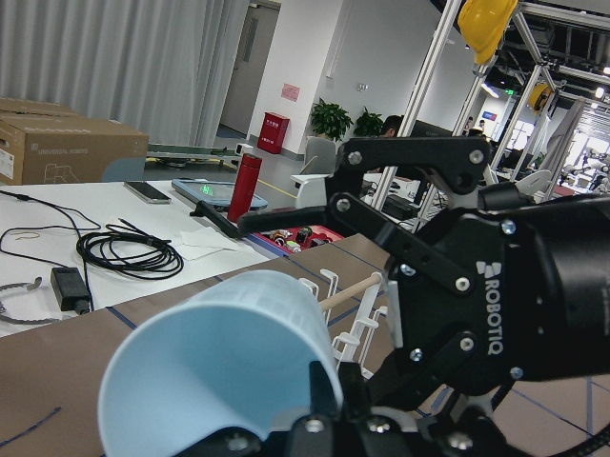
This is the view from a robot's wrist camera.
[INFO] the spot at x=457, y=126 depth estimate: 73.5 in.
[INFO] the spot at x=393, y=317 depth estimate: 7.6 in.
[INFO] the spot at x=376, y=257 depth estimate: 51.4 in.
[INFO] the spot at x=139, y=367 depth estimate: 6.1 in.
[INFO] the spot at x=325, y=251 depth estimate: 48.1 in.
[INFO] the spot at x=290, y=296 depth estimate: 6.5 in.
